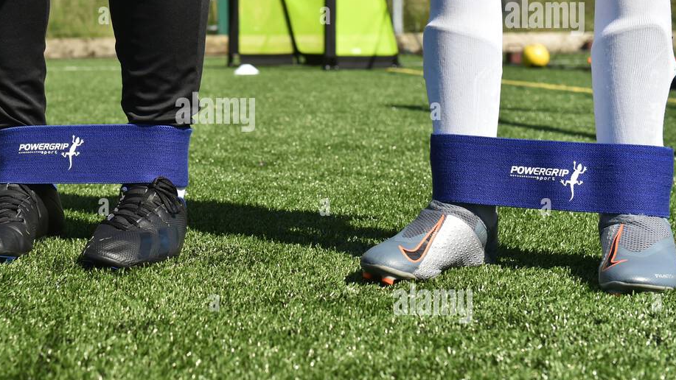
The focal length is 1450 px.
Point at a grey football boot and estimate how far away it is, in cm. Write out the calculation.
Pixel: (436, 243)
Edge pixels: (362, 269), (497, 222)
Size in the image = sqrt((497 - 362)^2 + (269 - 222)^2) = 143 px
Real size ≈ 15.7 cm
Distance from the camera = focal length * real size / size in the image = 1450 * 15.7 / 143 = 159.2 cm
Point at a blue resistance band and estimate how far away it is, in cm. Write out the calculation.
Pixel: (553, 175)
Edge pixels: (432, 166), (671, 181)
Size in the image = sqrt((671 - 432)^2 + (181 - 166)^2) = 239 px
Real size ≈ 26.3 cm
Distance from the camera = focal length * real size / size in the image = 1450 * 26.3 / 239 = 159.6 cm
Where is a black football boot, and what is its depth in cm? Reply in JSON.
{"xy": [8, 222], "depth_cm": 168.9}
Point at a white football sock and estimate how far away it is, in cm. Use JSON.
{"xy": [467, 0], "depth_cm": 163.3}
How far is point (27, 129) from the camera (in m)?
1.769
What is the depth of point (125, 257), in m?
1.611
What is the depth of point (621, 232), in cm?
156.5
